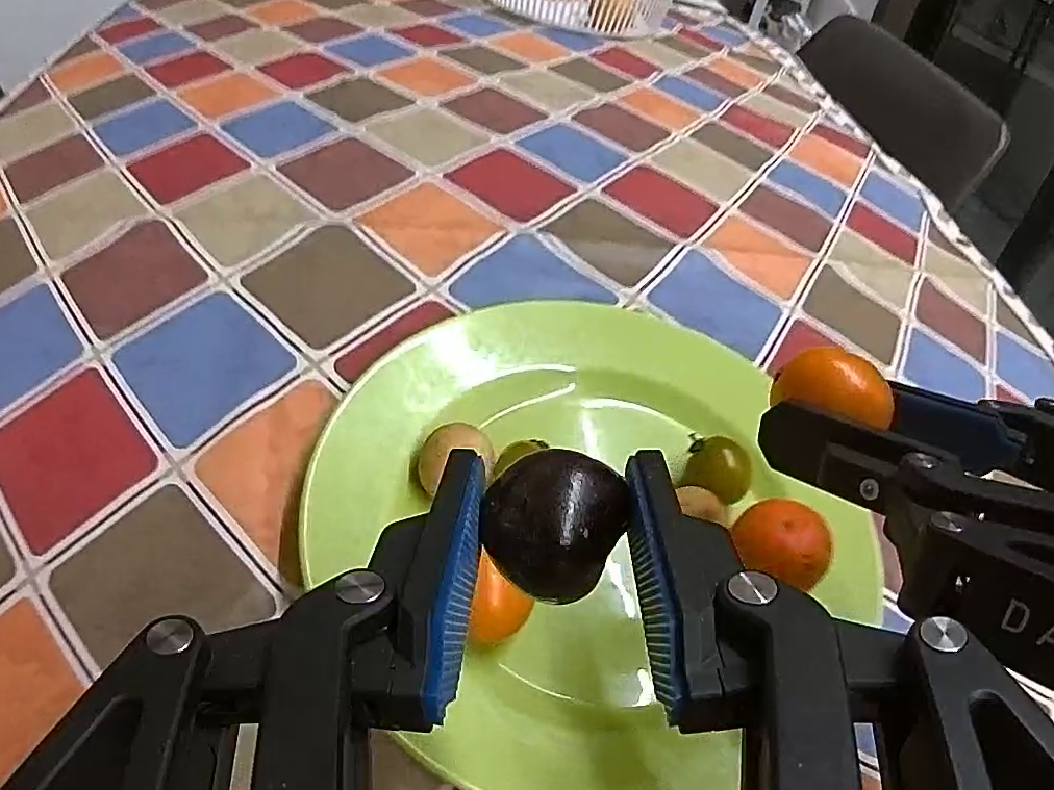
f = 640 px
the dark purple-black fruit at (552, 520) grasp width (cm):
2.4
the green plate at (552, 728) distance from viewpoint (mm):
164
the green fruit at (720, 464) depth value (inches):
9.3
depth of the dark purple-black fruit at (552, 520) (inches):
4.1
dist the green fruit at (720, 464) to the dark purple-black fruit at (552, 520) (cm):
14.9
